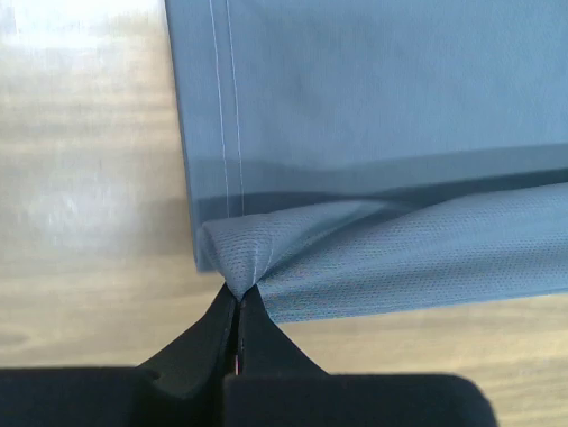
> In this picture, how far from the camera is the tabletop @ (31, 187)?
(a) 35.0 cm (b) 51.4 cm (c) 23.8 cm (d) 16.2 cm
d
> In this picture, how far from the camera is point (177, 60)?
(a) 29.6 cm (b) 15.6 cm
b
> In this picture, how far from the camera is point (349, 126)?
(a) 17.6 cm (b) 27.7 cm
a
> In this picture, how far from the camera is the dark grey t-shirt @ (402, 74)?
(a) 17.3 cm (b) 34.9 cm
a
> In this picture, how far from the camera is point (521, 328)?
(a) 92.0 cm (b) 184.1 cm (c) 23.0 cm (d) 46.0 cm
c
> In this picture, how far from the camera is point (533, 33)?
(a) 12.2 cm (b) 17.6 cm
b
